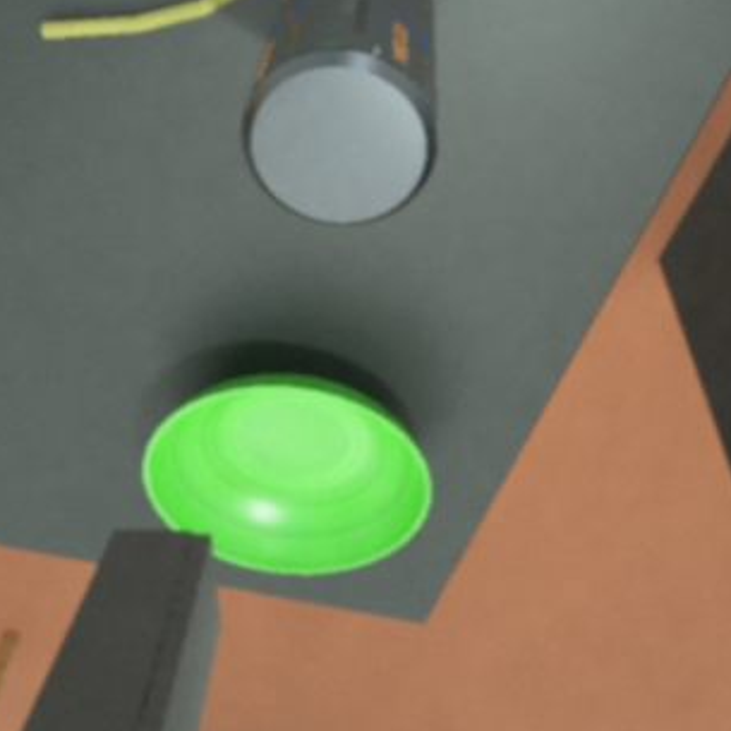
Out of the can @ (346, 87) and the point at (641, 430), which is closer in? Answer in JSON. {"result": "can @ (346, 87)"}
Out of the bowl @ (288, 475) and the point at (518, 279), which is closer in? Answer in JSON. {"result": "point at (518, 279)"}
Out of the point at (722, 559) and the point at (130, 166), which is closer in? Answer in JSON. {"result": "point at (130, 166)"}
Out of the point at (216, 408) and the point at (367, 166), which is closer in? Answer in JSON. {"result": "point at (367, 166)"}
